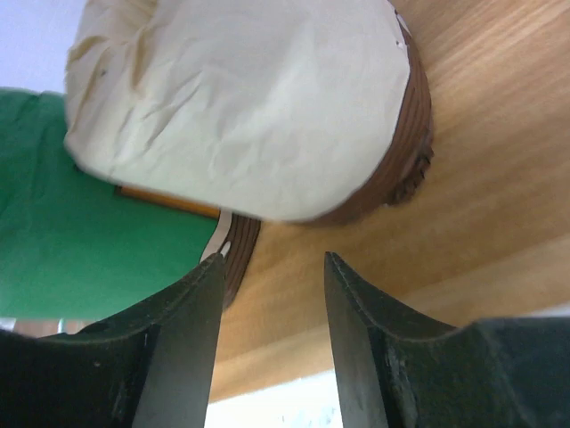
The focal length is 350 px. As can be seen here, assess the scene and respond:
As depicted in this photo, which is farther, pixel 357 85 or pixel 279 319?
pixel 279 319

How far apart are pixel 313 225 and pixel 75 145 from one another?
115 millimetres

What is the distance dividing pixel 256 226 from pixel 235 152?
0.107 meters

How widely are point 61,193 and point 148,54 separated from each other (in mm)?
78

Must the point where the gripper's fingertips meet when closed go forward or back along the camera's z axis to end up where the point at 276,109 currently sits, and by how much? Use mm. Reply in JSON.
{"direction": "back", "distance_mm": 49}

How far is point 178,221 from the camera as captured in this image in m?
0.174

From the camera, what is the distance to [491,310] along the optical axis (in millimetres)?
126

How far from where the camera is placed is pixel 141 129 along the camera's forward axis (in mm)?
99

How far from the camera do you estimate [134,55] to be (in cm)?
9.6

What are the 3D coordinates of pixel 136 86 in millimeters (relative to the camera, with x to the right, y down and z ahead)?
(-41, -35, 94)

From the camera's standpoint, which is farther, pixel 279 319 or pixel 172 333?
pixel 279 319

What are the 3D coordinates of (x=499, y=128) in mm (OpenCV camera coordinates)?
(82, -34, 135)

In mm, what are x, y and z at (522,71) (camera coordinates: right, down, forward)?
(91, -55, 133)

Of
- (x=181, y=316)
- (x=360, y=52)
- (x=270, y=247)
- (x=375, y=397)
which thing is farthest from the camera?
(x=270, y=247)

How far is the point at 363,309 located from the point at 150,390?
0.165 ft

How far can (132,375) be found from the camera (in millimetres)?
62

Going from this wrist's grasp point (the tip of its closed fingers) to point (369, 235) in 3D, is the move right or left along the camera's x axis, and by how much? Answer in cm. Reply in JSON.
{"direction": "right", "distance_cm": 4.4}

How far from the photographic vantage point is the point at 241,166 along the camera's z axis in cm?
11.3

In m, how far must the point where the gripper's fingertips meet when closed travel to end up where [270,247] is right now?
0.057

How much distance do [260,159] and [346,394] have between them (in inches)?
2.89

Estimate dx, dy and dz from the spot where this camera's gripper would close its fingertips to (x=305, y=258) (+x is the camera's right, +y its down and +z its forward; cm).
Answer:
(1.5, 0.3, 3.7)

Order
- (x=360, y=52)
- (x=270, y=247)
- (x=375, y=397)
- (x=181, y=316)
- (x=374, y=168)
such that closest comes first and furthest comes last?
(x=375, y=397), (x=181, y=316), (x=360, y=52), (x=374, y=168), (x=270, y=247)

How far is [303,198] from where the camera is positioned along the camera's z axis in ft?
0.446

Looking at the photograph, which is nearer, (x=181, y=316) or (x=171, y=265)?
(x=181, y=316)

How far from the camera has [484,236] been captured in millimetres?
131

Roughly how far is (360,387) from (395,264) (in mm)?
84

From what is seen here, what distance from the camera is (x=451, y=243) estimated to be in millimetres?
138
